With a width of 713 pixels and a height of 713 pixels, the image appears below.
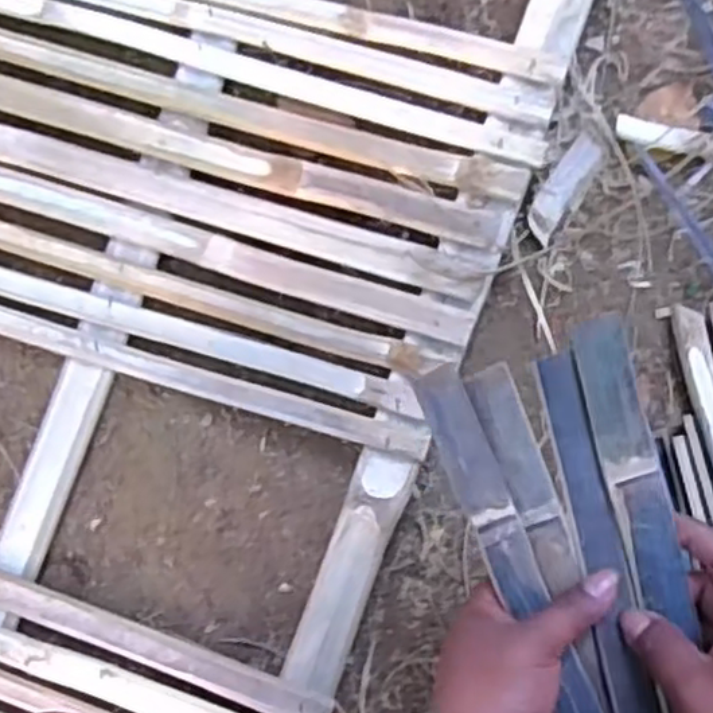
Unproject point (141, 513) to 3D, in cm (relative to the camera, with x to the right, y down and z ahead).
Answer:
(-19.2, 14.3, 77.1)

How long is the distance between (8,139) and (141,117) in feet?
0.423

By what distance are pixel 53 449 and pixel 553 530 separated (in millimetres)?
494

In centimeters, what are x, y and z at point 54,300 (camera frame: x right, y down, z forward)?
(-27.3, -4.4, 81.5)

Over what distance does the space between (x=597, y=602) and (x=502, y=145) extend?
46.2 cm

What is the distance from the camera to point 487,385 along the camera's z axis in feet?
1.639

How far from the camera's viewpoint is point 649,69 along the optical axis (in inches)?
33.24

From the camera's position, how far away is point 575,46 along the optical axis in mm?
829

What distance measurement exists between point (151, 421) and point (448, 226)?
1.011 feet

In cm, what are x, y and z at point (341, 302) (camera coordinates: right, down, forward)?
(-1.4, -3.9, 78.0)

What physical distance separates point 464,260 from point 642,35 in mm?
261

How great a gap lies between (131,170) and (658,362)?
1.617 ft

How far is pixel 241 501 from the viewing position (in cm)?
76.8

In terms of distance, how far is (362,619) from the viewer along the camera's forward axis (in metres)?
0.726

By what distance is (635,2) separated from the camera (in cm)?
85.8

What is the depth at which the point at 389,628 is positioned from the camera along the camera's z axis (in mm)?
725

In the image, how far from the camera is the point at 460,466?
48.7cm

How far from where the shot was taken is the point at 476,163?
0.799m
